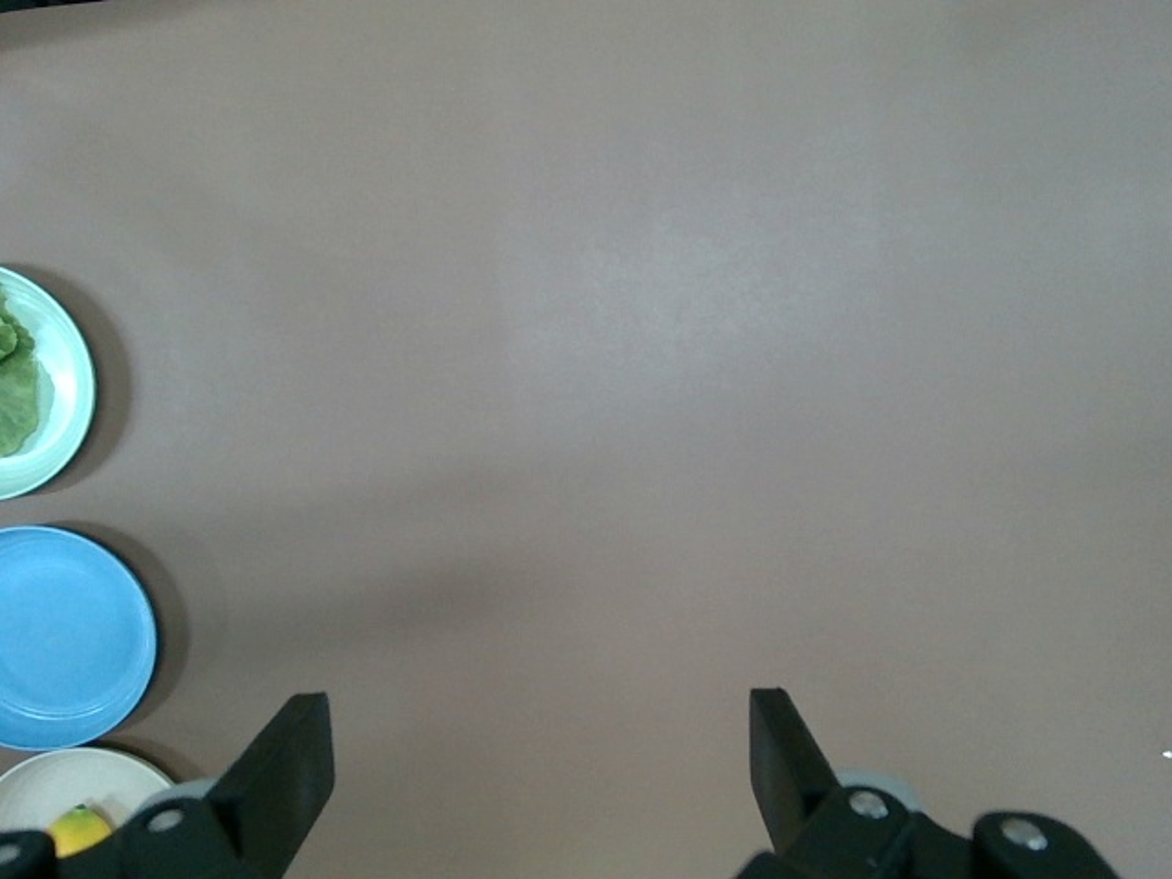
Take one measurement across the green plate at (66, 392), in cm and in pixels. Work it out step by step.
Actual span: about 15.6 cm
Opposite edges: (47, 293), (47, 480)
Apparent span = 480 - 293 = 187 px
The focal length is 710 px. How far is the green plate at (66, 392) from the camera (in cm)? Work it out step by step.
Depth = focal length * actual span / apparent span = 710 * 15.6 / 187 = 59.2 cm
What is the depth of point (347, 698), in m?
0.646
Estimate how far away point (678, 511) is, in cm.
63.6
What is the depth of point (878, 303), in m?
0.621
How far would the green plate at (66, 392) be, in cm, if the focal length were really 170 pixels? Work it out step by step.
Depth = focal length * actual span / apparent span = 170 * 15.6 / 187 = 14.2 cm
